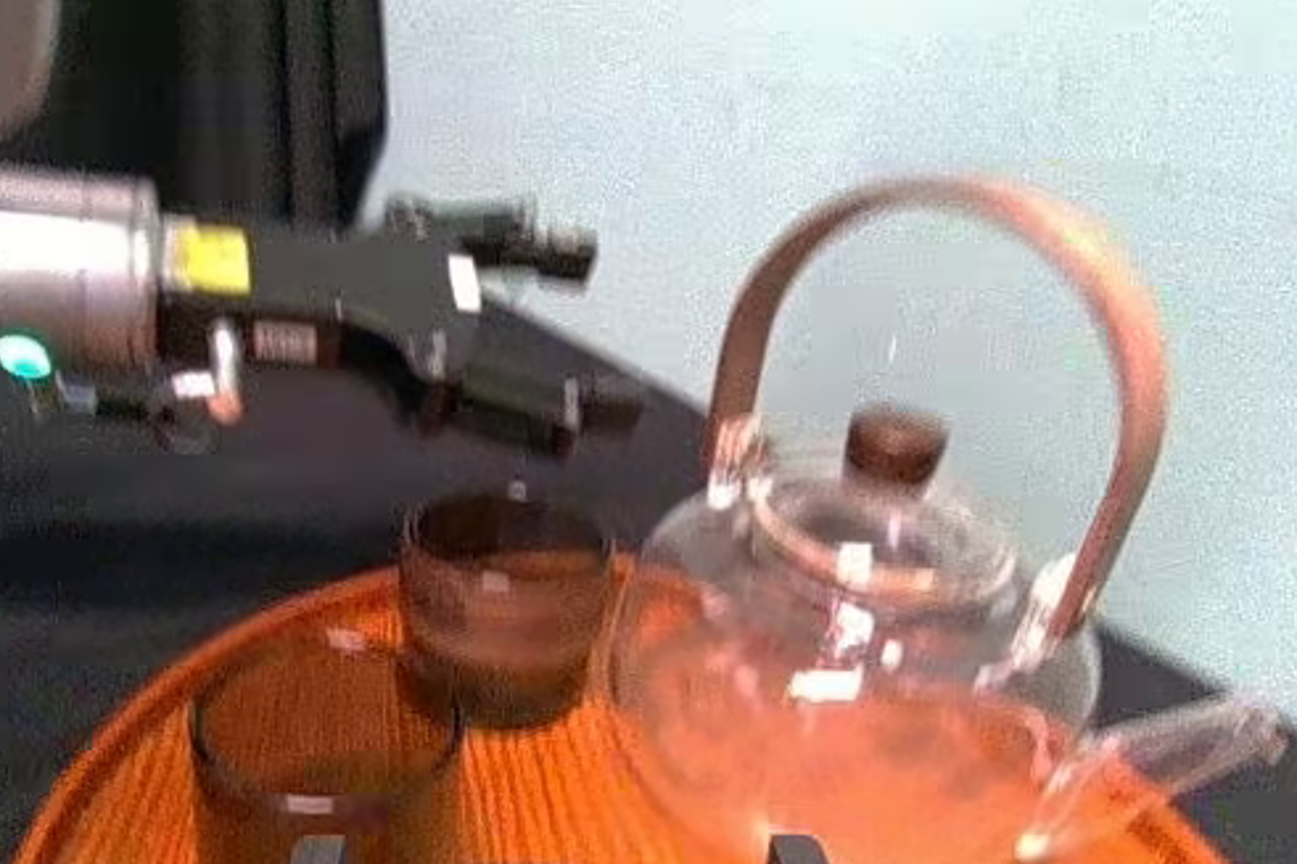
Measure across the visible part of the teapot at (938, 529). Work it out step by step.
Real size ≈ 14.8 cm
Edge pixels: (616, 627), (1152, 465)
Size in the image = √((1152 − 616)² + (627 − 465)²) = 560 px
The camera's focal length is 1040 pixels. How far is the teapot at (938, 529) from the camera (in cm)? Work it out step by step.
Distance = focal length × real size / size in the image = 1040 × 14.8 / 560 = 27.5 cm
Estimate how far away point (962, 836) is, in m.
0.28
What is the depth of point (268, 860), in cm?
23.4
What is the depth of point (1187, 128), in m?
0.40
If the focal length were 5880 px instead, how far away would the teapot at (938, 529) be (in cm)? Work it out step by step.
Distance = focal length × real size / size in the image = 5880 × 14.8 / 560 = 155.4 cm
